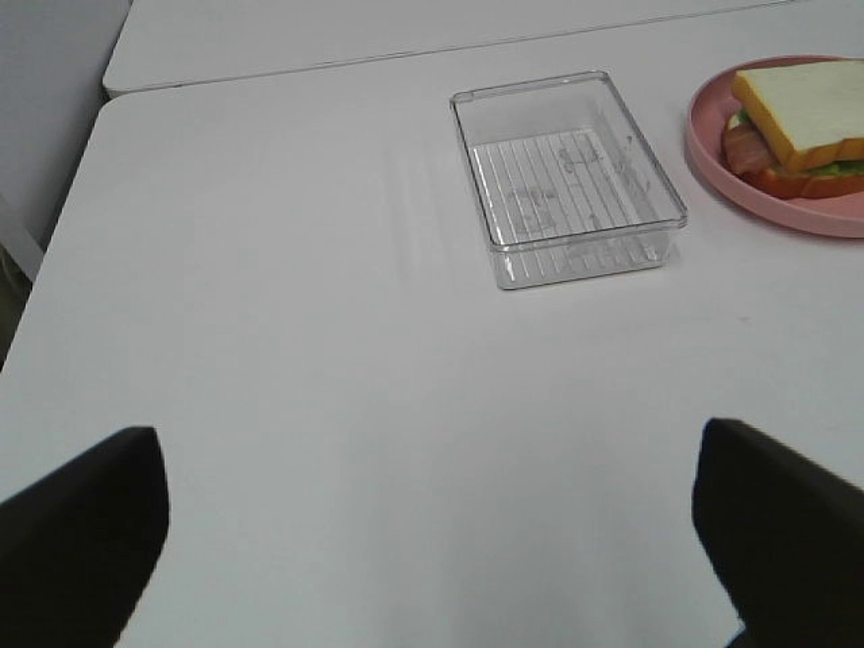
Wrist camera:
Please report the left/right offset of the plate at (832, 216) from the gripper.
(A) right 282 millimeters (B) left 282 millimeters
A
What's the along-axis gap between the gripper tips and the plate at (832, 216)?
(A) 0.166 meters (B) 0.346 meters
B
